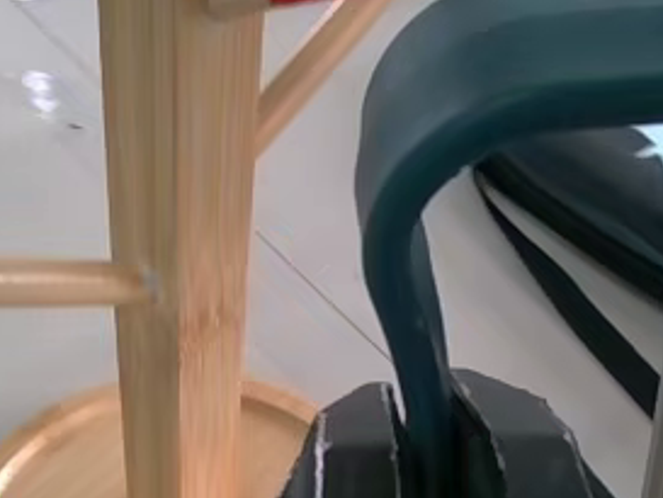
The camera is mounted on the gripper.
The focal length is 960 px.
* **far object the point at x=110, y=71 vs the point at x=552, y=263:** The point at x=552, y=263
* **lens-to-point at x=316, y=355 distance:** 34.0 cm
* **loop handle (x, y):** x=530, y=88
